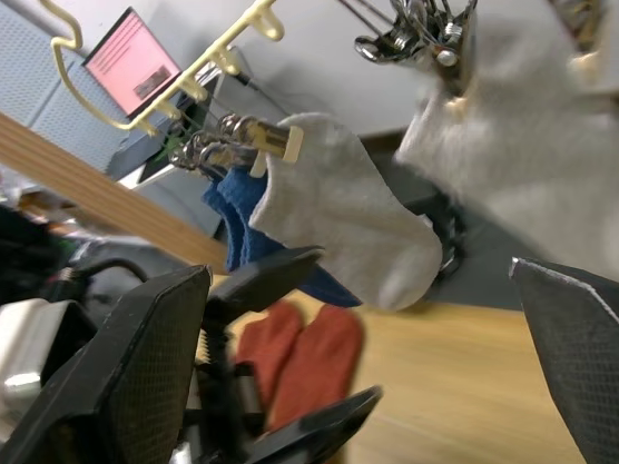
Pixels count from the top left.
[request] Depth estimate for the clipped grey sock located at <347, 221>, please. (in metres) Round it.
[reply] ~0.31 m.
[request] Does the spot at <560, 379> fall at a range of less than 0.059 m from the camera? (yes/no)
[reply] No.
